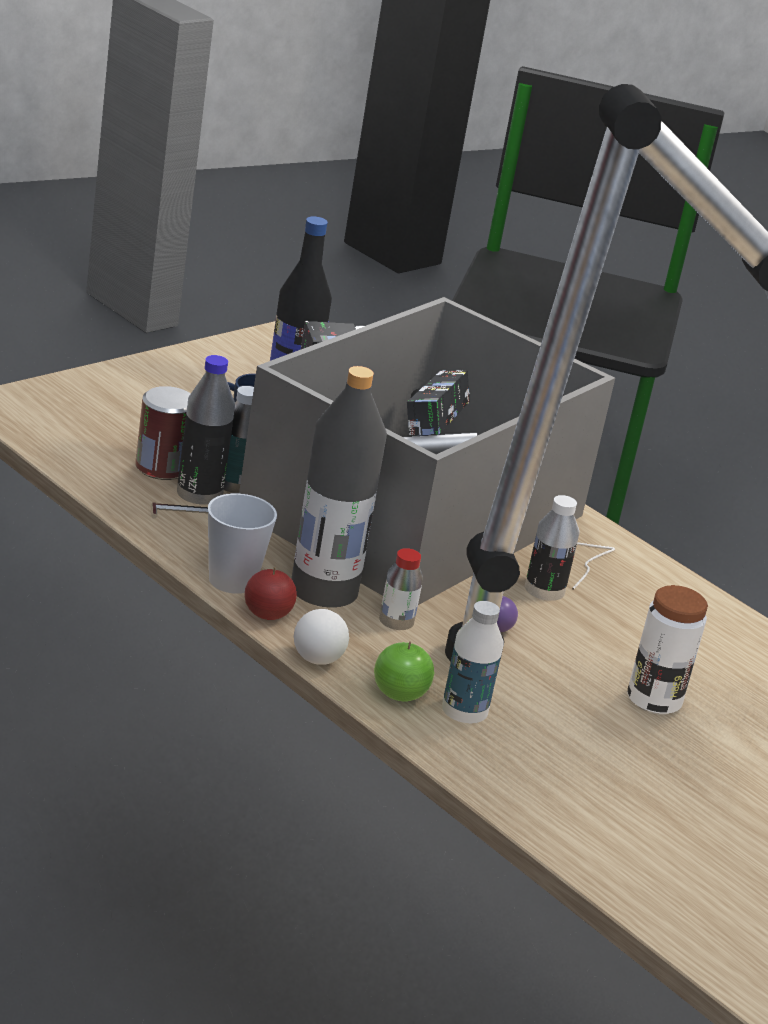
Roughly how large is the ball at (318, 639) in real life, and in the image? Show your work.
Real size ≈ 6.4 cm
Opposite edges: (302, 656), (340, 618)
Apparent size = √((340 − 302)² + (656 − 618)²) = 54 px
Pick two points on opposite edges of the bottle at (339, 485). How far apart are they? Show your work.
Real size ≈ 8.6 cm
Opposite edges: (307, 480), (376, 492)
Apparent size = √((376 − 307)² + (492 − 480)²) = 70 px
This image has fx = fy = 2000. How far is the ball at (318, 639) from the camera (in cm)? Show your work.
Depth = focal length × real size ÷ apparent size = 2000 × 6.4 ÷ 54 = 237.0 cm
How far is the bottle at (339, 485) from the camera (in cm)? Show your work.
Depth = focal length × real size ÷ apparent size = 2000 × 8.6 ÷ 70 = 245.7 cm
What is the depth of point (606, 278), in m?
4.16
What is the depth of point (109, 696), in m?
3.40
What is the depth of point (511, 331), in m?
2.80
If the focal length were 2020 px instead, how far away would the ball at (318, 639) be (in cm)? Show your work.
Depth = focal length × real size ÷ apparent size = 2020 × 6.4 ÷ 54 = 239.4 cm
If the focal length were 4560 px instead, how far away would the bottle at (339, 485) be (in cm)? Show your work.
Depth = focal length × real size ÷ apparent size = 4560 × 8.6 ÷ 70 = 560.2 cm
